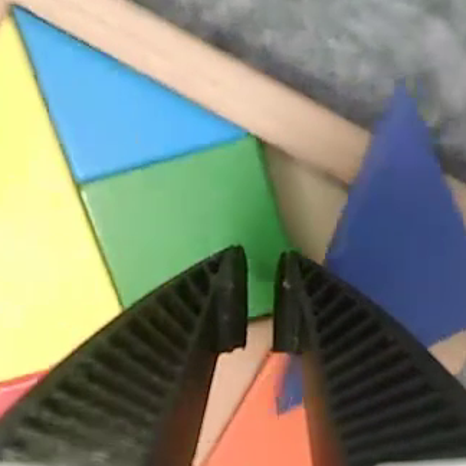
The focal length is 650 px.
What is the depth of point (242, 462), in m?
0.14
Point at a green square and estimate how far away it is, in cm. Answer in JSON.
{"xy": [161, 216], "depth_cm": 12.8}
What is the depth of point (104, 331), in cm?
9.8
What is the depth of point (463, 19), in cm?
12.8
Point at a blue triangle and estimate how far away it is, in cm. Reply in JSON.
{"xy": [117, 120], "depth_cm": 12.5}
